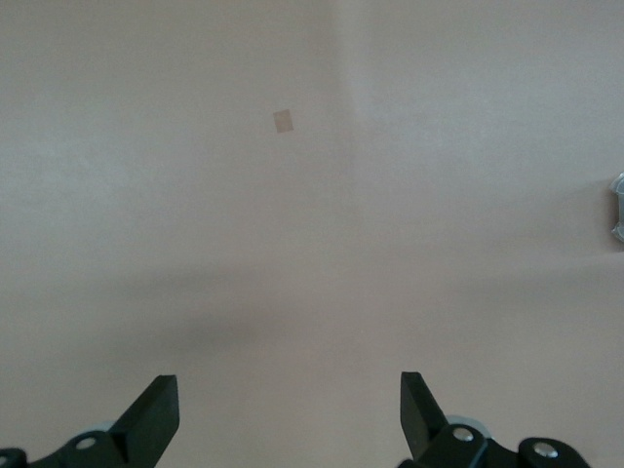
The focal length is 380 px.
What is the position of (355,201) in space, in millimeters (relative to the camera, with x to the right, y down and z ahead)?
(58, -53, 545)

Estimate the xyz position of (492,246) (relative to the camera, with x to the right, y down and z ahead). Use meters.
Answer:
(0.262, 0.012, 0.555)

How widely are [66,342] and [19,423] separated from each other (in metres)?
0.154

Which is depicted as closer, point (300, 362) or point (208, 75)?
point (208, 75)

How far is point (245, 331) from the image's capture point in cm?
56.9

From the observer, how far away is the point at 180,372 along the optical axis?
576 mm

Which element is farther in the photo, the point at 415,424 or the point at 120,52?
the point at 120,52

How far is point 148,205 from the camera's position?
0.544m

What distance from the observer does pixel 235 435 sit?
0.590 m

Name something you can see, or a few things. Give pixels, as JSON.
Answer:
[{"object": "box", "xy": [621, 207]}]

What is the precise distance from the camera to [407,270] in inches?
22.01

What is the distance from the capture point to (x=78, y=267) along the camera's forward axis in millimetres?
555

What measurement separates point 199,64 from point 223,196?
18.4 cm

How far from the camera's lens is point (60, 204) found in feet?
1.782

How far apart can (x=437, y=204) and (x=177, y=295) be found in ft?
1.328

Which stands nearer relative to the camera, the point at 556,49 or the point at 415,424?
the point at 415,424

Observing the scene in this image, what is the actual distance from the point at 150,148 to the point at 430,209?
1.345 feet

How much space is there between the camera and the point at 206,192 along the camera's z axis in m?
0.542
